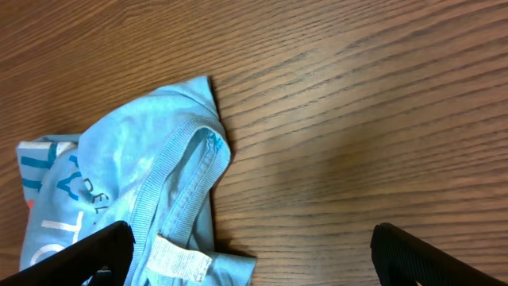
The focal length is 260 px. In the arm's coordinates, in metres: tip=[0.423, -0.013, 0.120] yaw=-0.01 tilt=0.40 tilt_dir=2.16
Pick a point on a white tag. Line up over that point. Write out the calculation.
White tag: pixel (177, 262)
Where the gripper would land: (287, 168)
Offset right in the picture ~ -0.081 m
Offset up in the picture ~ -0.072 m
Picture right, in the arm's axes = (cos(yaw), sin(yaw)) = (cos(-0.01), sin(-0.01)) = (1.000, -0.010)
Picture up, in the arm's axes = (-sin(yaw), cos(yaw)) = (0.010, 1.000)
Move = offset right * picture right + offset up * picture up = -0.081 * (1.000, -0.010) + (-0.072) * (0.010, 1.000) = (-0.082, -0.071) m
New position = tip + move = (0.423, -0.013) + (-0.082, -0.071) = (0.341, -0.084) m
Distance to move = sqrt((-0.082)**2 + (-0.071)**2) = 0.108 m
Lined up to begin with (within 0.02 m)? 0.108 >= 0.02, so no
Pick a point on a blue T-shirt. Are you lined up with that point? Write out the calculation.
Blue T-shirt: pixel (132, 171)
Where the gripper would land: (287, 168)
Offset right in the picture ~ -0.128 m
Offset up in the picture ~ -0.003 m
Picture right, in the arm's axes = (cos(yaw), sin(yaw)) = (cos(-0.01), sin(-0.01)) = (1.000, -0.010)
Picture up, in the arm's axes = (-sin(yaw), cos(yaw)) = (0.010, 1.000)
Move = offset right * picture right + offset up * picture up = -0.128 * (1.000, -0.010) + (-0.003) * (0.010, 1.000) = (-0.128, -0.002) m
New position = tip + move = (0.423, -0.013) + (-0.128, -0.002) = (0.295, -0.015) m
Distance to move = sqrt((-0.128)**2 + (-0.002)**2) = 0.128 m
Lined up (within 0.02 m)? 0.128 >= 0.02, so no
